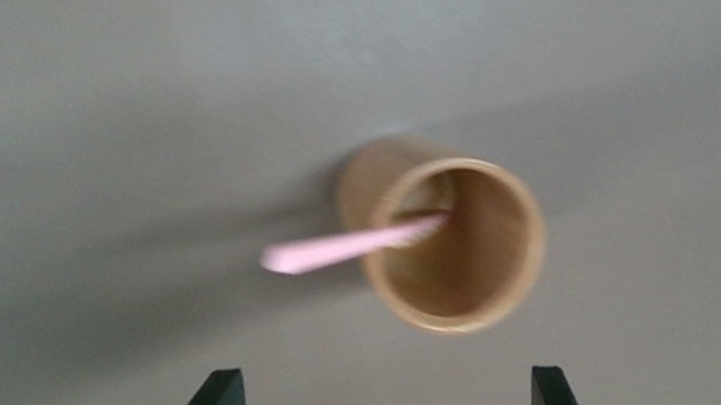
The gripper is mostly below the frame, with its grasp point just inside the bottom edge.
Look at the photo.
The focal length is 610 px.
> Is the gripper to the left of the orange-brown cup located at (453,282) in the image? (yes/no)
yes
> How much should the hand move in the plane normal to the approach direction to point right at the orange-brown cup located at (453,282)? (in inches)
right: 1.0 in, down: 0.9 in
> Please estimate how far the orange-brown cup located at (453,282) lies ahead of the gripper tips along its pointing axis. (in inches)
6.6 in
